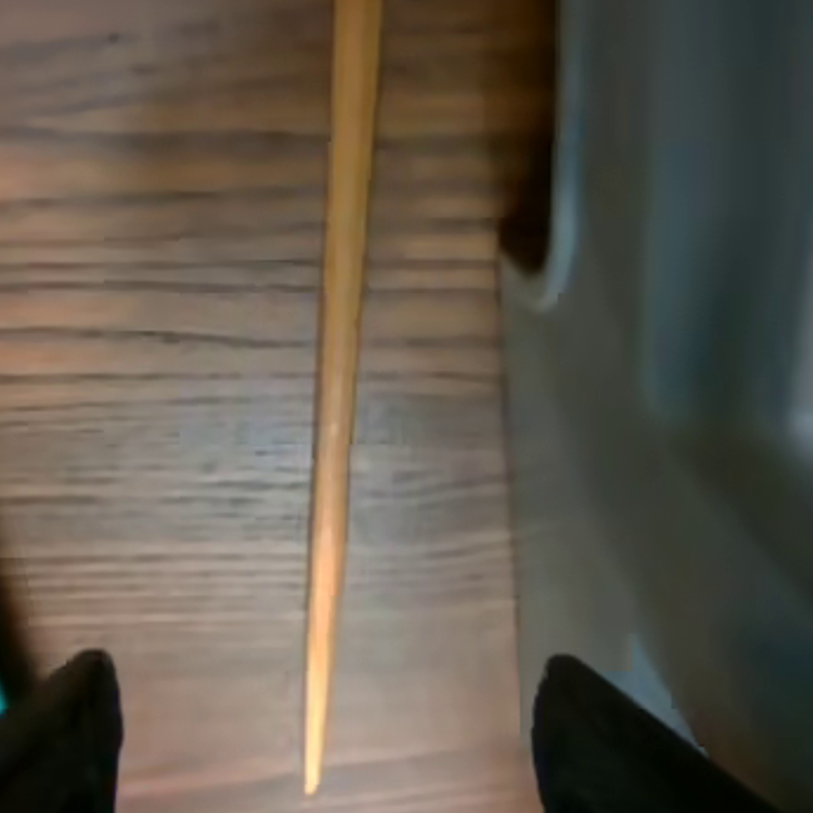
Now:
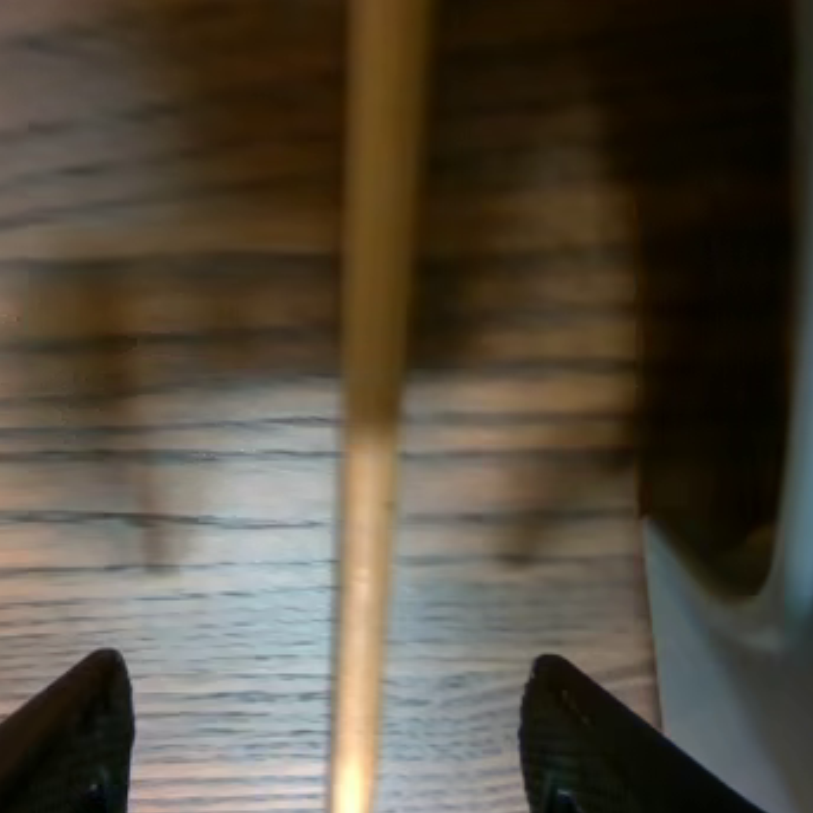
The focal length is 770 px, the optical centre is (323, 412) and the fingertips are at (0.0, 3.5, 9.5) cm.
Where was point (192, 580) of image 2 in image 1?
[209, 387]
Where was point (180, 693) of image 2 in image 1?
[198, 482]
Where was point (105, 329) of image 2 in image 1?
[157, 188]
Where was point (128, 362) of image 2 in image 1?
[172, 213]
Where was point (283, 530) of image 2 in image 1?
[277, 348]
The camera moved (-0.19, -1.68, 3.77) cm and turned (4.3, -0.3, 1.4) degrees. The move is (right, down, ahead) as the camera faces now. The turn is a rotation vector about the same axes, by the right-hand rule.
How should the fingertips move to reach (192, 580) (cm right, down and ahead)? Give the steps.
Match in image 1: (209, 387)
Lens distortion: small
With the camera's turn undone = (209, 387) rotated by (-4.3, 0.3, -1.4) degrees = (213, 448)
Parallax in y = 448 - 580 = -132 px
Pixels from centre = 448 - 412 = 36 px
Depth = (focal length × move down - pixels from centre × move ahead) / parallax = (770 × (-1.68) - 36 × 3.77) / (-132) = (-1293.6 - 135.72) / (-132) = -1429.32 / (-132) = 10.8 cm
Right of the camera = (x - centre x) × depth / focal length = (192 - 323) × 10.8 / 770 = -1.8 cm
Down from the camera = (y - centre y) × depth / focal length = (580 - 412) × 10.8 / 770 = 2.4 cm
Offset = (right, down, depth) - fingertips = (-1.8, 2.4, 10.8) - (0.0, 3.5, 9.5) = (-1.8, -1.1, 1.3) cm
Between the fingers? no
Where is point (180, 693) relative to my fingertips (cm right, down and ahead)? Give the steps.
Match in image 1: (198, 482)
Lens distortion: small
With the camera's turn undone = (198, 482) rotated by (-4.3, 0.3, -1.4) degrees = (203, 544)
Parallax in y = 544 - 693 = -149 px
Pixels from centre = 544 - 412 = 132 px
Depth = (focal length × move down - pixels from centre × move ahead) / parallax = (770 × (-1.68) - 132 × 3.77) / (-149) = (-1293.6 - 497.64) / (-149) = -1791.24 / (-149) = 12.0 cm
Right of the camera = (x - centre x) × depth / focal length = (180 - 323) × 12.0 / 770 = -2.2 cm
Down from the camera = (y - centre y) × depth / focal length = (693 - 412) × 12.0 / 770 = 4.4 cm
Offset = (right, down, depth) - fingertips = (-2.2, 4.4, 12.0) - (0.0, 3.5, 9.5) = (-2.2, 0.9, 2.5) cm
Between the fingers? no
